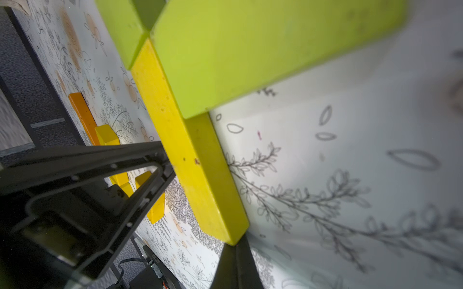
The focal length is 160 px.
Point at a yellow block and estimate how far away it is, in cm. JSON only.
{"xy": [188, 137], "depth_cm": 6.5}
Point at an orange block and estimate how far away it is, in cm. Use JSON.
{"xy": [78, 101], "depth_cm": 24.3}
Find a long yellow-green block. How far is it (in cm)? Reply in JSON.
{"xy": [230, 46], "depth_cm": 3.9}
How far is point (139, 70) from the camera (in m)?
0.07
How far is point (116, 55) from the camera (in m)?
0.12
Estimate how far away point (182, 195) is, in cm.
13.4
